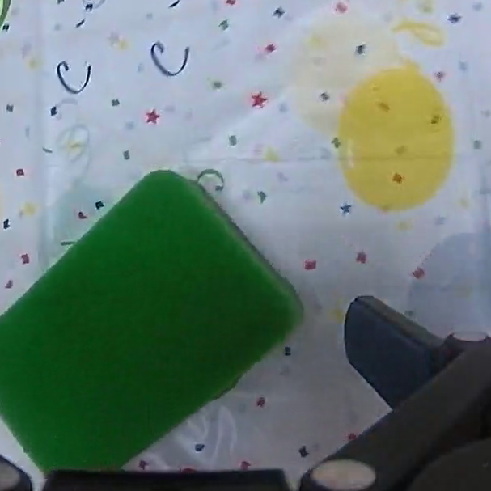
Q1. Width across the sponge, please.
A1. A gripper closing on the sponge needs an opening of about 6.8 cm.

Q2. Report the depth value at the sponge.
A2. The camera is separated from the sponge by 19.1 cm.

